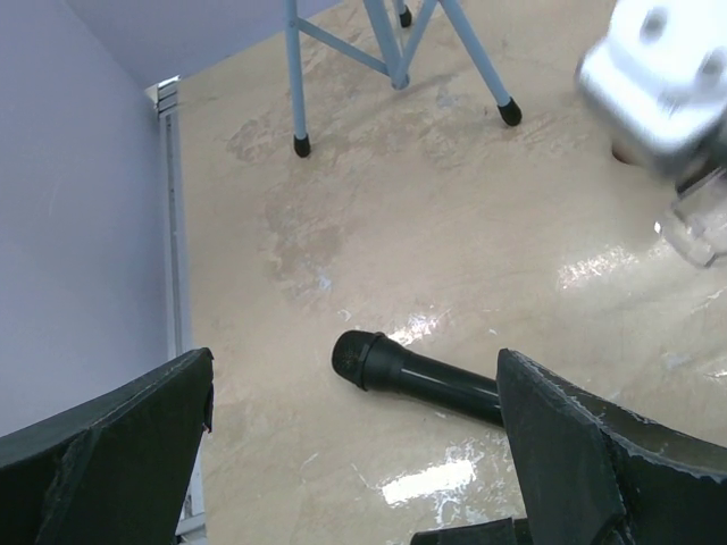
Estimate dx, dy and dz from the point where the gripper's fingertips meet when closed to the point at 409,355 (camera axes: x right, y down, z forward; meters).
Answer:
(0.041, 0.041, 0.243)

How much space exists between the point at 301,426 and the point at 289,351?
74 millimetres

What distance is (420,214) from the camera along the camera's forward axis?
0.492 meters

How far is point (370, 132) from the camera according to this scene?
1.863 ft

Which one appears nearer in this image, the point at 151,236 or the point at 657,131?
the point at 657,131

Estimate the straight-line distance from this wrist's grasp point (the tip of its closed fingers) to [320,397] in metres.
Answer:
0.303

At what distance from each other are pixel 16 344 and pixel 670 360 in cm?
50.3

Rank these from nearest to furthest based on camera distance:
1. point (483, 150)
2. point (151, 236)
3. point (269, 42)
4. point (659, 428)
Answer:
1. point (659, 428)
2. point (483, 150)
3. point (151, 236)
4. point (269, 42)

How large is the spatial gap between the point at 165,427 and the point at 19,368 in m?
0.347

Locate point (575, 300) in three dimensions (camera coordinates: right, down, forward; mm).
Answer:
(177, 23, 399)

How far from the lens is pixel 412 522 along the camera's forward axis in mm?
363

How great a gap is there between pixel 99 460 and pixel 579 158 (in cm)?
47.3

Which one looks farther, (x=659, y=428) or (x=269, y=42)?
(x=269, y=42)

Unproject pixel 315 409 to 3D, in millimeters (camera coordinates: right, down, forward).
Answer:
(-42, 121, 433)

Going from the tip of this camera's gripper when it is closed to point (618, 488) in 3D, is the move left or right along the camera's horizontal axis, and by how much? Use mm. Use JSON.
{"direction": "right", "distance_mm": 42}

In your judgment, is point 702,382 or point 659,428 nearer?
point 659,428

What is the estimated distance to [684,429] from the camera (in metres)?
0.331

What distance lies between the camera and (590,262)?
0.409 m

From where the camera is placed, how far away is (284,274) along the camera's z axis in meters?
0.515

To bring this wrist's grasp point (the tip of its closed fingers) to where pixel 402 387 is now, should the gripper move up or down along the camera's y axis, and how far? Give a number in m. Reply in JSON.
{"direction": "down", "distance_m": 0.065}

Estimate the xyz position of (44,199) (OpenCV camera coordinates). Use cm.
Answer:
(-30.8, -7.1, 47.8)

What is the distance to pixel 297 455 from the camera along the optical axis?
1.373ft

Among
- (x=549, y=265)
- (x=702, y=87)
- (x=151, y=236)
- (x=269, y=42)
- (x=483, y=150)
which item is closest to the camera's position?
(x=702, y=87)

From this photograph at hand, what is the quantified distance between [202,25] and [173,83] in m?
0.102

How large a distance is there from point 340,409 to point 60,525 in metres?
0.358

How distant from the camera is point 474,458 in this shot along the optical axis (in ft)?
1.211

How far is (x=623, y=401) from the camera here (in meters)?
0.352
